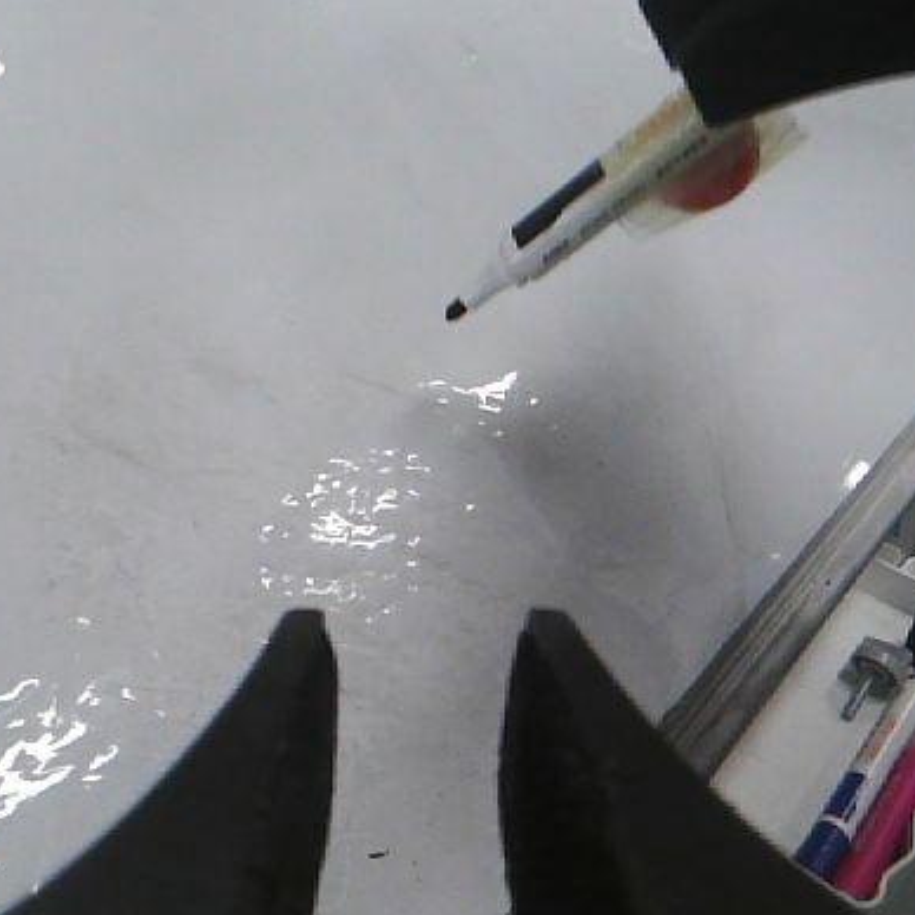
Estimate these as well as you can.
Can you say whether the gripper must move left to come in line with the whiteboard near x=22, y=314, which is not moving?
Yes
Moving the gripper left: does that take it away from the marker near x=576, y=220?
Yes
